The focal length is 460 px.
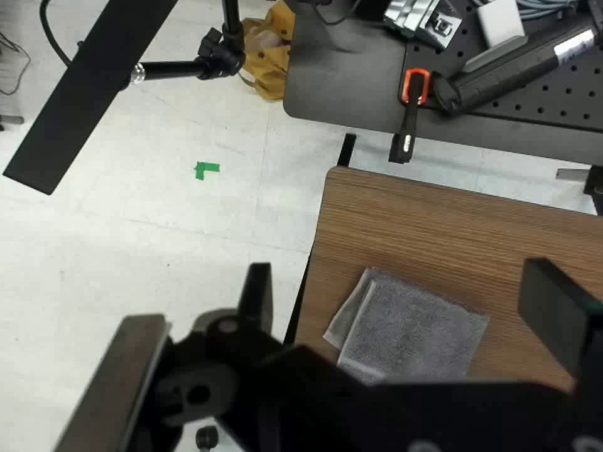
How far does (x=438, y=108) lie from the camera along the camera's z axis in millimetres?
564

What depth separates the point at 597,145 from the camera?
1.762ft

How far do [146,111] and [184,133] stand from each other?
142mm

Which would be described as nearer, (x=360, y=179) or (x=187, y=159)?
(x=360, y=179)

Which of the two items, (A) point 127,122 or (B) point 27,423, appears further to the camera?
(B) point 27,423

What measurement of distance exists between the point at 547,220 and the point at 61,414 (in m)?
1.821

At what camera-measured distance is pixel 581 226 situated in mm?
575

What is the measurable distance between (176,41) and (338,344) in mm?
1154

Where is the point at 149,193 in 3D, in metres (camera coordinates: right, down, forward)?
(-0.501, -0.109, 1.545)

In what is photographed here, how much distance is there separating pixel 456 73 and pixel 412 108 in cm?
6.5

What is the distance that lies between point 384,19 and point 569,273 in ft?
1.310

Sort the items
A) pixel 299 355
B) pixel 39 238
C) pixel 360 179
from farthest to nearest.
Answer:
pixel 39 238 → pixel 360 179 → pixel 299 355

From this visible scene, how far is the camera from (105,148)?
1.544m

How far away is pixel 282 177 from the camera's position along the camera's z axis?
1.461 metres

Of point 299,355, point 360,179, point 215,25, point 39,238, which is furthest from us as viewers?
point 39,238

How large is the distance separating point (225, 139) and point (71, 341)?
93.0 cm

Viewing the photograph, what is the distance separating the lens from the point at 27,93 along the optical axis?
1572 mm

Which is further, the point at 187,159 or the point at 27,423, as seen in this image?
the point at 27,423

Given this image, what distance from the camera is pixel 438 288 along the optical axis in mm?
624

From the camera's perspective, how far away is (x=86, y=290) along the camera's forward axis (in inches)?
64.83

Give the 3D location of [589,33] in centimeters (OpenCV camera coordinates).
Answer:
(31.2, -20.9, 48.7)

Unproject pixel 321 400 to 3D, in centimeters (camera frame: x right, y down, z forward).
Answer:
(0.4, 3.2, 8.4)

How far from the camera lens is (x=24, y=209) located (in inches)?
64.48
